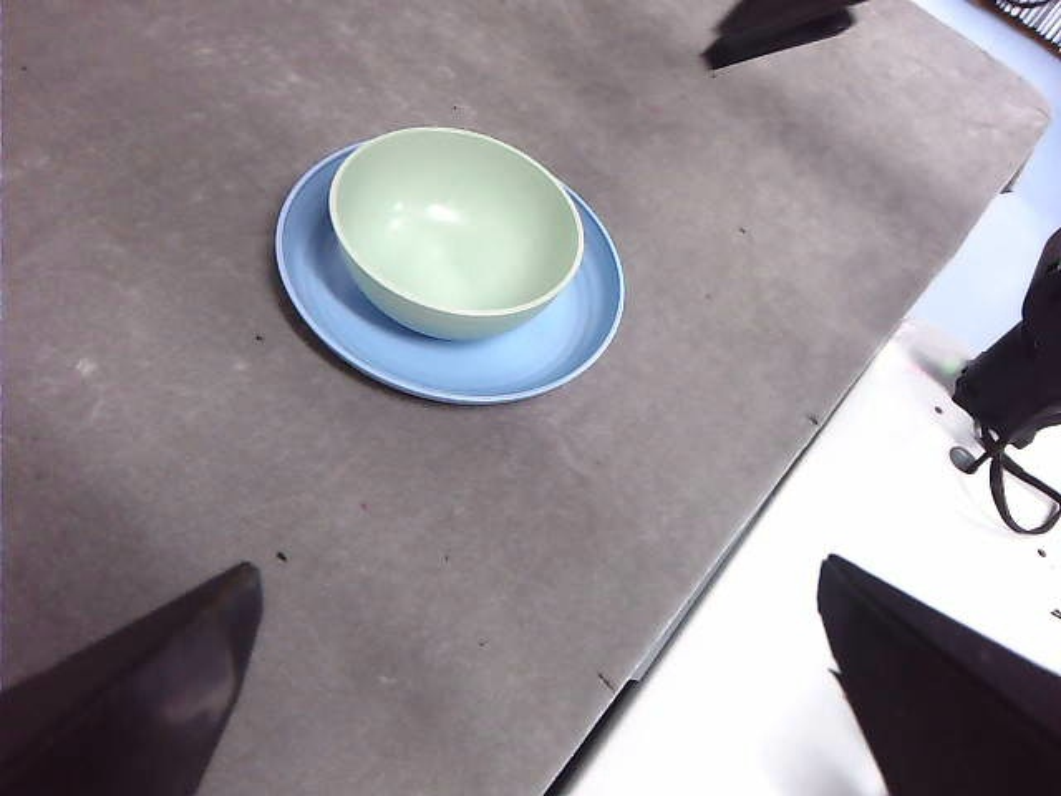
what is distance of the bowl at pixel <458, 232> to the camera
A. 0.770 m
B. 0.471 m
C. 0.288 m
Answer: B.
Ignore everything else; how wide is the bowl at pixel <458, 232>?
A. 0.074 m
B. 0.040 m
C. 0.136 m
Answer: C.
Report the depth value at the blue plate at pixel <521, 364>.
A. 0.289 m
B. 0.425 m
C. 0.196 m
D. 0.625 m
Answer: B.
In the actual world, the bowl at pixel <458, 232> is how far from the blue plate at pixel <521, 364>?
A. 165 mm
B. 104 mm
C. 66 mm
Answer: B.
